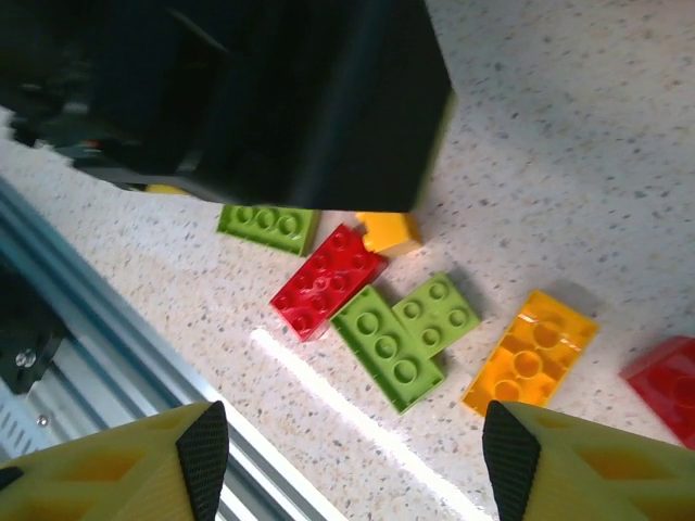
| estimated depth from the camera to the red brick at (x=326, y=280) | 0.23 m |
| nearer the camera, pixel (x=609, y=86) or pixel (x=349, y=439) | pixel (x=609, y=86) |
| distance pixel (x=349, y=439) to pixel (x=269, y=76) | 0.21 m |
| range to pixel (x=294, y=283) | 0.24 m |
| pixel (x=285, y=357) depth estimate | 0.26 m |
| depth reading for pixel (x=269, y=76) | 0.08 m |
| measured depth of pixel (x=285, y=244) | 0.26 m |
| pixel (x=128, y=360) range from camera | 0.31 m |
